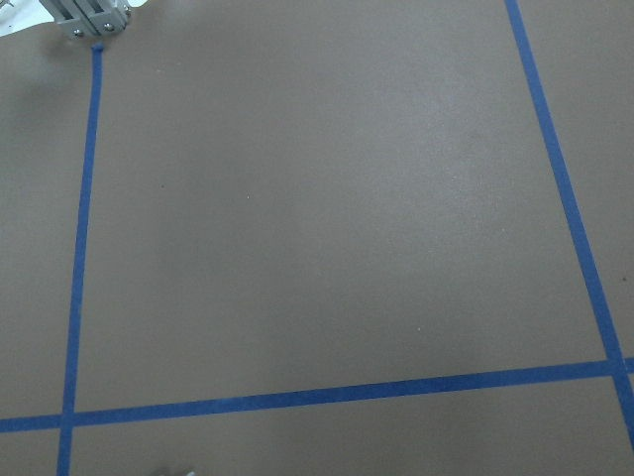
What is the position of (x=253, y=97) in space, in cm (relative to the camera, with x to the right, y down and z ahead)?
(-5.9, -12.7, 41.8)

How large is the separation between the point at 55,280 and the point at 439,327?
1.039 feet

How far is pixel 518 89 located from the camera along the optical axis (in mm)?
379

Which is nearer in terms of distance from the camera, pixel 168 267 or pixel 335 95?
pixel 168 267

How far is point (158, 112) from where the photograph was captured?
1.409 ft

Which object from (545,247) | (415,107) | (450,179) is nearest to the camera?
(545,247)

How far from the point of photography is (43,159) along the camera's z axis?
0.433 meters

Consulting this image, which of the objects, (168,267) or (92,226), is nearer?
(168,267)

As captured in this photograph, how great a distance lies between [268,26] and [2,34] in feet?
1.022

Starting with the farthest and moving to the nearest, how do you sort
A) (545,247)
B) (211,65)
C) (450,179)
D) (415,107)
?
(211,65) > (415,107) > (450,179) > (545,247)

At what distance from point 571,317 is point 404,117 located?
200 mm

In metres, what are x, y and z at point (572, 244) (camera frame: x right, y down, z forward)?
(0.185, 0.006, 0.331)

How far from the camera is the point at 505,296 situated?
32.7 centimetres

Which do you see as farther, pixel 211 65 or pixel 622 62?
pixel 211 65

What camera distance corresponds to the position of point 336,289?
348 mm

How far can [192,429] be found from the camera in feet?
1.080

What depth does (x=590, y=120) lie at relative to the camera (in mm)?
360

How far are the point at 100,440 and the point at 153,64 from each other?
339 millimetres

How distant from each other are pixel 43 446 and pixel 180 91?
1.046 ft

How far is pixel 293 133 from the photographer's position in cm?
39.9

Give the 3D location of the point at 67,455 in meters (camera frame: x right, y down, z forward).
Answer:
(-0.185, 0.162, 0.337)

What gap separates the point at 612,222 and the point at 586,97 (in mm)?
108

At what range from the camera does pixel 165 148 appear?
1.362 feet
